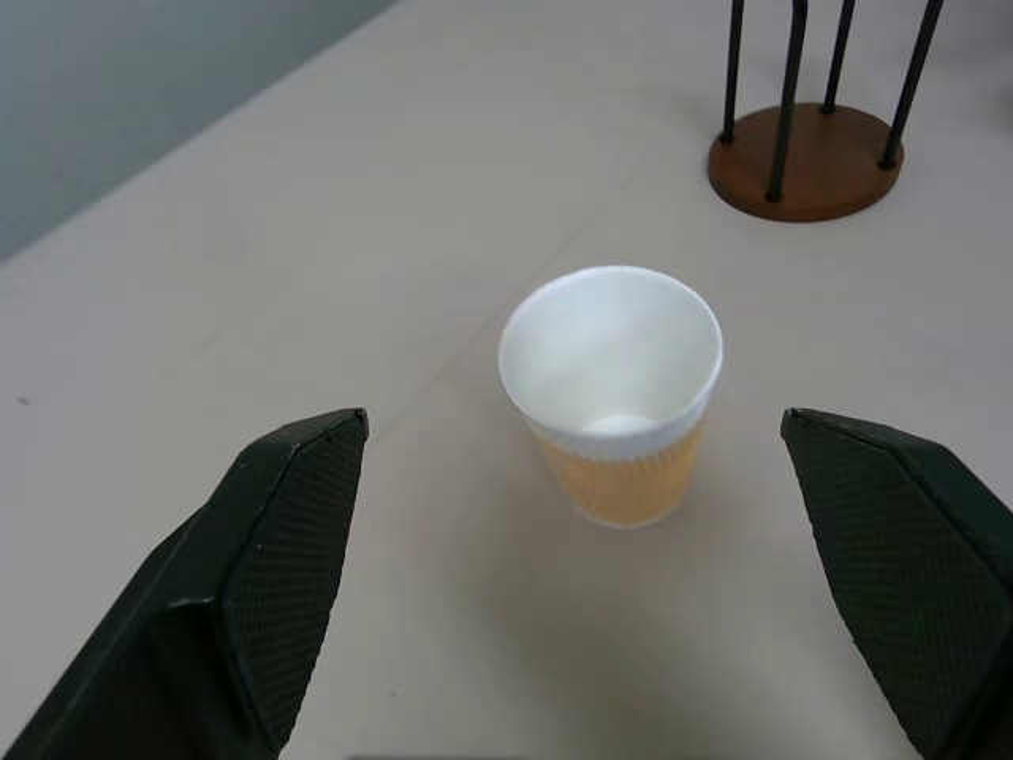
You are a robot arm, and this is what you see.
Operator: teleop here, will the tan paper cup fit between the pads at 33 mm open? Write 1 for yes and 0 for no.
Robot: 0
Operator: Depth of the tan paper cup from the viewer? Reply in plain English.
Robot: The camera is 241 mm from the tan paper cup.
